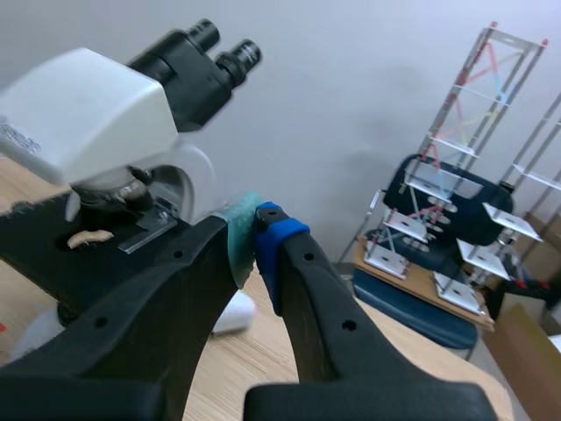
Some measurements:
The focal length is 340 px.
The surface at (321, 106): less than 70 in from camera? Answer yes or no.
Yes

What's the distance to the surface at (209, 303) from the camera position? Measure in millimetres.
100 mm

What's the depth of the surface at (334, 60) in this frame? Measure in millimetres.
1226 mm

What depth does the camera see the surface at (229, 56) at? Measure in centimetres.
32.9 cm

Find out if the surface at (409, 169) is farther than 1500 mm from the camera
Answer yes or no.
No

